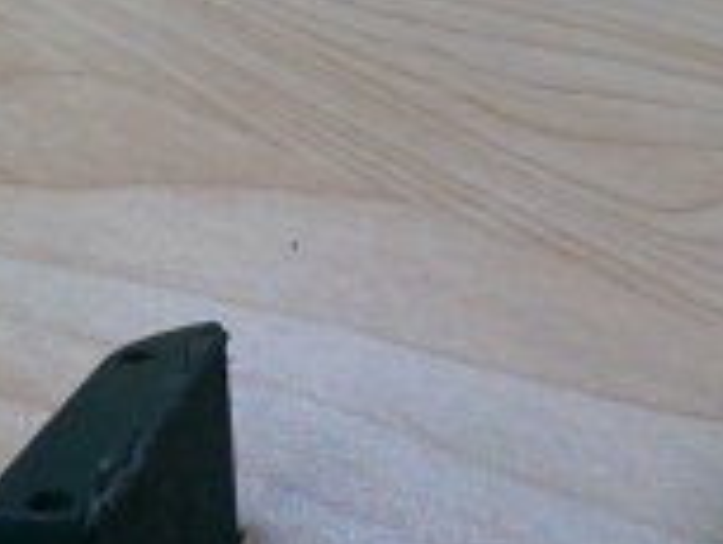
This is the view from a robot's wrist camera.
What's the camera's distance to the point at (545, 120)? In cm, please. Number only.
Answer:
14.6
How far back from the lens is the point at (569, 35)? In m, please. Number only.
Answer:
0.159
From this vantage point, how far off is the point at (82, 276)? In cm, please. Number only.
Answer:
13.0
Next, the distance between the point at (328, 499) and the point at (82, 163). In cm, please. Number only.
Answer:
6.3
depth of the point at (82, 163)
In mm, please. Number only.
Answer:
144
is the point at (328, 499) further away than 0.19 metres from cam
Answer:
No
